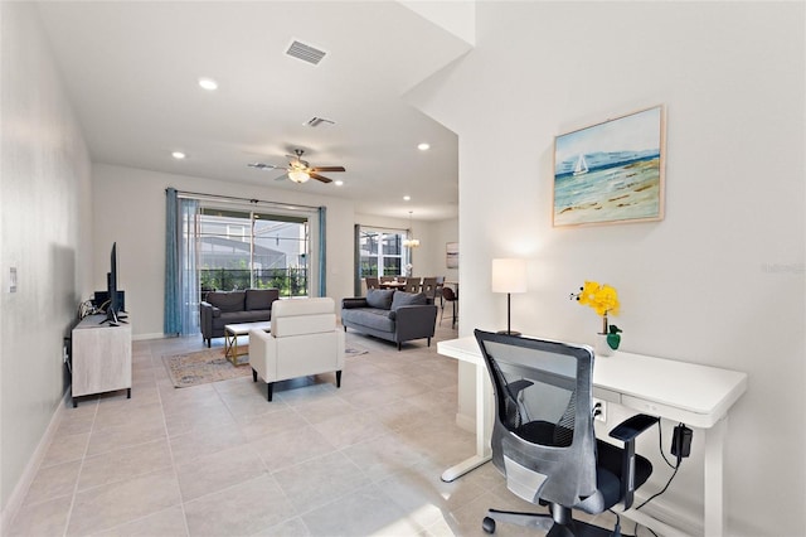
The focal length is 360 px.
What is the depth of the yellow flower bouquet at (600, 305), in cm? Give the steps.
Edges: (583, 281), (620, 346)
Actual size ≈ 40.4 cm
Size in the image = sqrt((620 - 583)^2 + (346 - 281)^2) = 75 px
Depth = focal length * actual size / size in the image = 360 * 40.4 / 75 = 193.9 cm
